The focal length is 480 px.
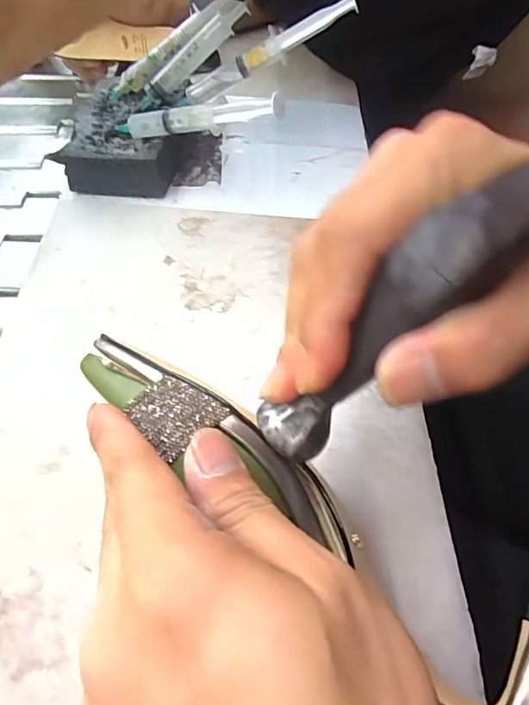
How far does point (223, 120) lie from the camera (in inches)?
12.57

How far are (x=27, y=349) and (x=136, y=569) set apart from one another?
22.1 centimetres

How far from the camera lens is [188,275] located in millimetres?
324

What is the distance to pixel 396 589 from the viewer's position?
0.722ft

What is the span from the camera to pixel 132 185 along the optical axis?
1.188 ft

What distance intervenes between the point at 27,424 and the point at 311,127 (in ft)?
1.100

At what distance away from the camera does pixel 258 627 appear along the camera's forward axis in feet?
0.350

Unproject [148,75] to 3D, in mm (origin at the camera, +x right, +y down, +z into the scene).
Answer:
(-95, -228, 387)

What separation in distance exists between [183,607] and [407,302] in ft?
0.314

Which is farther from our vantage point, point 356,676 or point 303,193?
point 303,193

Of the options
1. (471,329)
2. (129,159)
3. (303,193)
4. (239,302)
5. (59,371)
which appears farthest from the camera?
(303,193)

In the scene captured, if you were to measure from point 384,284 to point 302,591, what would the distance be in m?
0.085

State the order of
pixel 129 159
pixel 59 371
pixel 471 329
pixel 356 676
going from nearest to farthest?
pixel 356 676 < pixel 471 329 < pixel 59 371 < pixel 129 159

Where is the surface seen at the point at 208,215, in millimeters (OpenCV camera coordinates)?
(-43, -103, 357)

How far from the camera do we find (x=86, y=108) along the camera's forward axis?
1.260ft

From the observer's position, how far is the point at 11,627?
20.5cm

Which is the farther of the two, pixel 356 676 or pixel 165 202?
pixel 165 202

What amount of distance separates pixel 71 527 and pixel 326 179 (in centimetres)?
30.9

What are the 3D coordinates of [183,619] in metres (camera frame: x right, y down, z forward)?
(-0.018, 0.060, 0.109)

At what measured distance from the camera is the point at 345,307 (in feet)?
0.471

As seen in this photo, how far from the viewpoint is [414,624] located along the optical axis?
21.2 centimetres

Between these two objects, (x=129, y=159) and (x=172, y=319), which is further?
(x=129, y=159)

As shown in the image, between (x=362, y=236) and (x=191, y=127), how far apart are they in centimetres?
24.3
